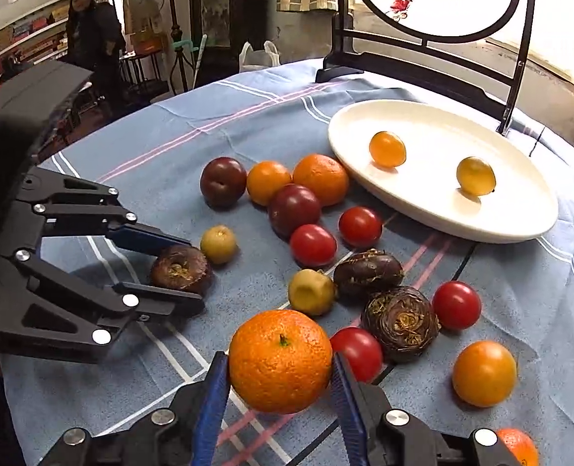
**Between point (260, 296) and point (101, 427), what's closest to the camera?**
point (101, 427)

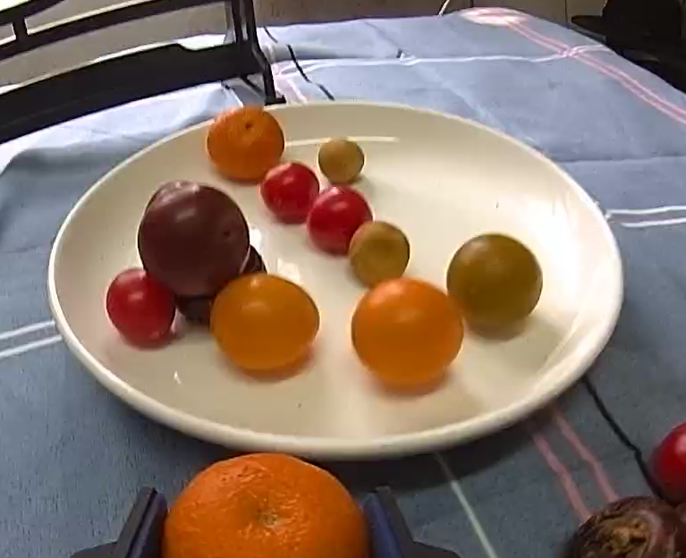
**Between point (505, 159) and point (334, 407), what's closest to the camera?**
point (334, 407)

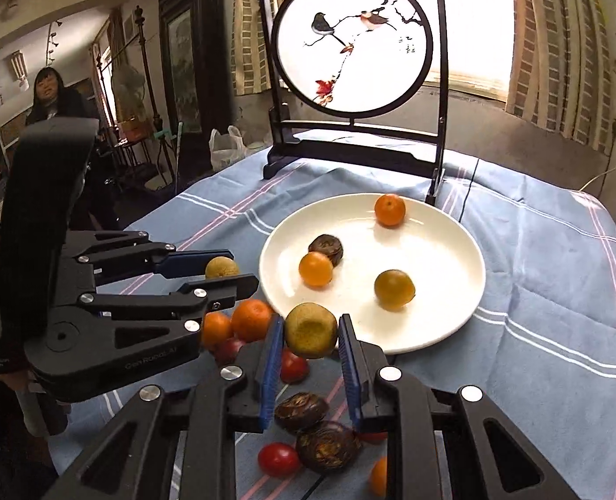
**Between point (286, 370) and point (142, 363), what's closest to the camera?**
point (142, 363)

